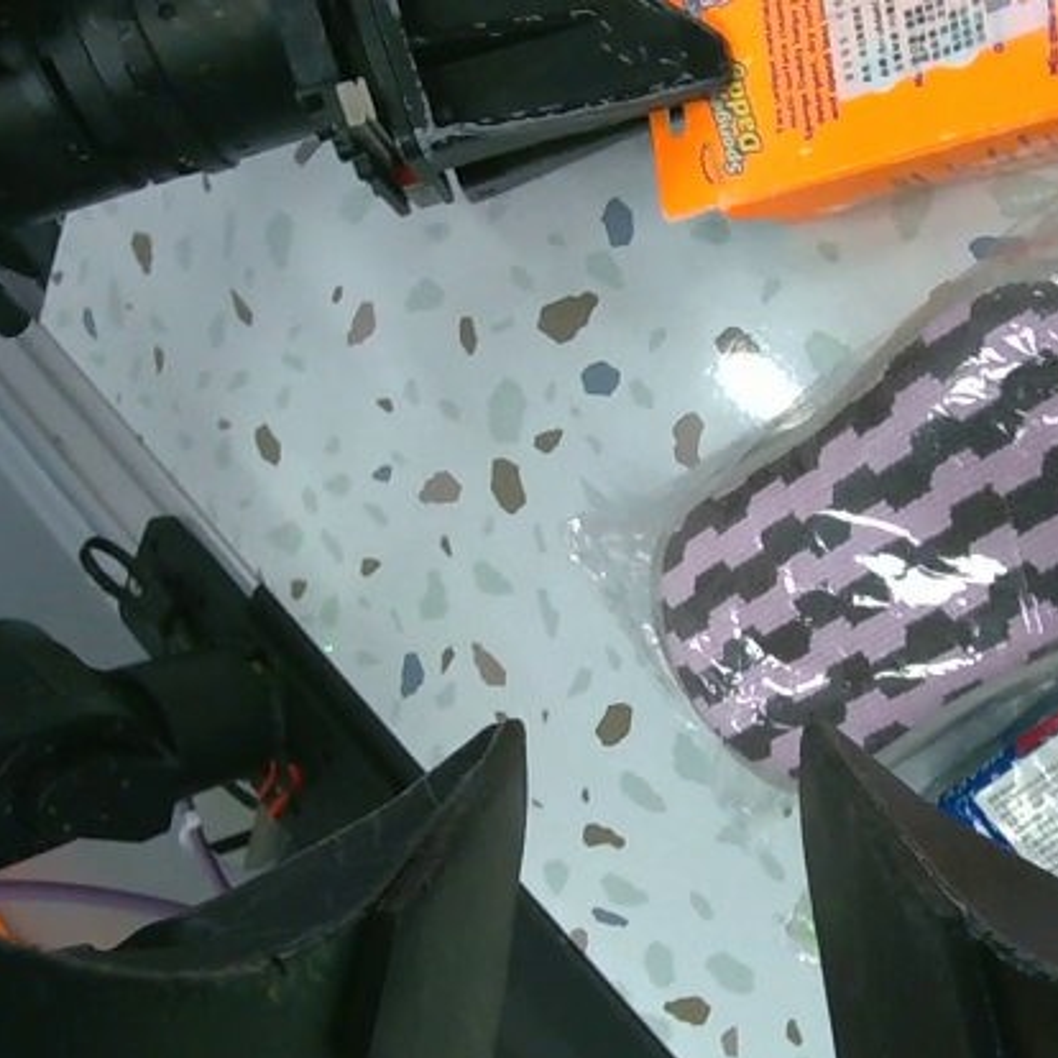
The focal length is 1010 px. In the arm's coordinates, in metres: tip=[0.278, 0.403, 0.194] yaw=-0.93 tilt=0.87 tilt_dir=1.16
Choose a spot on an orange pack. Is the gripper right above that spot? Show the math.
Orange pack: at (857, 100)
Where the gripper would land: (908, 636)
Error right in the picture: about -0.017 m
Error up in the picture: about 0.129 m
Picture right, in the arm's axes = (cos(yaw), sin(yaw)) = (cos(-0.93), sin(-0.93)) = (0.598, -0.802)
Picture up, in the arm's axes = (-sin(yaw), cos(yaw)) = (0.802, 0.598)
Move = error right * picture right + error up * picture up = -0.017 * (0.598, -0.802) + 0.129 * (0.802, 0.598) = (0.093, 0.091) m
Target = tip + move = (0.278, 0.403) + (0.093, 0.091) = (0.371, 0.494) m
Length of the move = sqrt(0.093^2 + 0.091^2) = 0.130 m
Lined up (within 0.02 m)? 0.130 >= 0.02, so no
